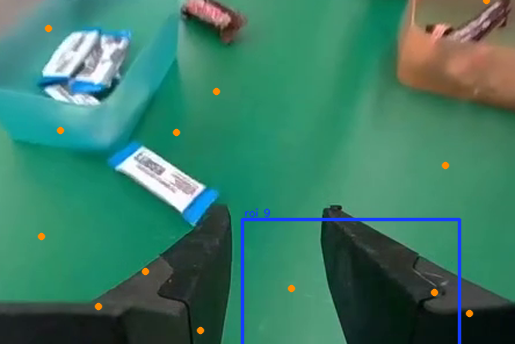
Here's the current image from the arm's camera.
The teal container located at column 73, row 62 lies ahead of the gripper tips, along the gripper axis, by 285 mm.
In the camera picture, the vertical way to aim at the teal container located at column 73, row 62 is up.
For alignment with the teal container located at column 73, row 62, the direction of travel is left.
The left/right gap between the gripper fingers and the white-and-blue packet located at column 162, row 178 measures 75 mm to the left.
